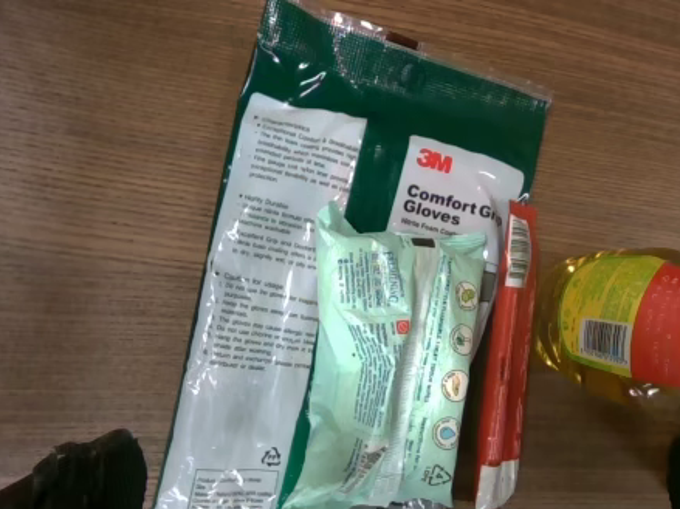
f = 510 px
if the gripper shifts left, is it moving away from the slim red packet at (504,395)? (yes/no)
yes

camera frame: the location of the pale green wipes packet at (400,280) relative to the slim red packet at (504,395), as left/right, up/down, forward/back distances?
4.7 cm to the left / 5.3 cm up / 3.7 cm back

